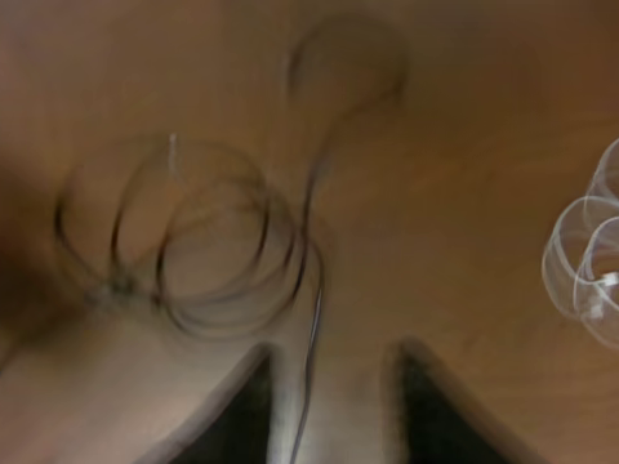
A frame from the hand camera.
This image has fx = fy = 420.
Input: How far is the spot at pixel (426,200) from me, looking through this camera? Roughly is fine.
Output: About 452 mm
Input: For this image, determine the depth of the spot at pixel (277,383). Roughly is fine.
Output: About 442 mm
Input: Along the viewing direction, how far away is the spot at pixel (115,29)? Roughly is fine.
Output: About 468 mm
